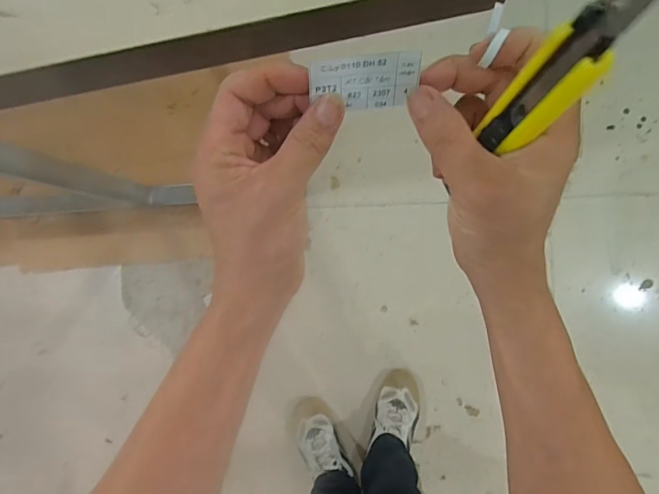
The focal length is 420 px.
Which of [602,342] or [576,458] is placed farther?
[602,342]

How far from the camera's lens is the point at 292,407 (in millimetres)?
1041

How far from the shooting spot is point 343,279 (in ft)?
3.503

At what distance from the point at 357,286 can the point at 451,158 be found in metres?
0.854

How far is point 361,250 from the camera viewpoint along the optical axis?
1.055 metres

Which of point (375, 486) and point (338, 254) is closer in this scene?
point (375, 486)

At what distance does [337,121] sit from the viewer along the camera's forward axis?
0.242 metres

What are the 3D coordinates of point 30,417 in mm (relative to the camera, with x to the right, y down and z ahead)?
(-795, 453, 1129)

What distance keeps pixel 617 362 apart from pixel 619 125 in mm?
565

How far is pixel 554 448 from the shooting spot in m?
0.251

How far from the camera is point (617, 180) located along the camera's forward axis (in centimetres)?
101.7

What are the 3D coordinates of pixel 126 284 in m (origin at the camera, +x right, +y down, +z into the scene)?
(-0.522, 0.096, 1.093)

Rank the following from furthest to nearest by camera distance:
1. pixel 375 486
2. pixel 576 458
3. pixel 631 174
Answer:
1. pixel 631 174
2. pixel 375 486
3. pixel 576 458

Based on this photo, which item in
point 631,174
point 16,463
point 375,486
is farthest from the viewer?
point 16,463

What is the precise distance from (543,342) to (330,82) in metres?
0.192

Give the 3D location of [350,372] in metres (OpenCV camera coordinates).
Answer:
(0.052, 0.316, 1.071)

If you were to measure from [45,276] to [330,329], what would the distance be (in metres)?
0.774

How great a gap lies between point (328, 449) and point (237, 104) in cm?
92.9

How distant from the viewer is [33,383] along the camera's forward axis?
44.51 inches

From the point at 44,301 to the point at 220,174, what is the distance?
3.787 feet

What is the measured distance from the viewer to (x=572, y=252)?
104.1 cm

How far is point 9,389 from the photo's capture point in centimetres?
112.7

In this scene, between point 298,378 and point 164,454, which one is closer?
point 164,454
